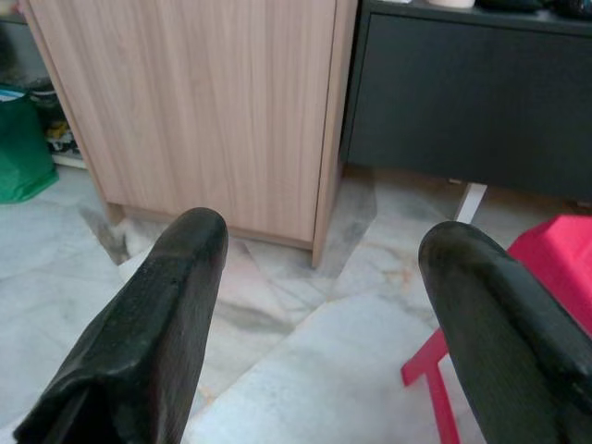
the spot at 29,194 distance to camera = 112 cm
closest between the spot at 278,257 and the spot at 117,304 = the spot at 117,304
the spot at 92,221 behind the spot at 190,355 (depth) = 99 cm
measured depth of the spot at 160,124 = 78 cm
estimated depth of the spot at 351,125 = 86 cm
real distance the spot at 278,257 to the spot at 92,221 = 55 cm
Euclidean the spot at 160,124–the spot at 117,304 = 79 cm
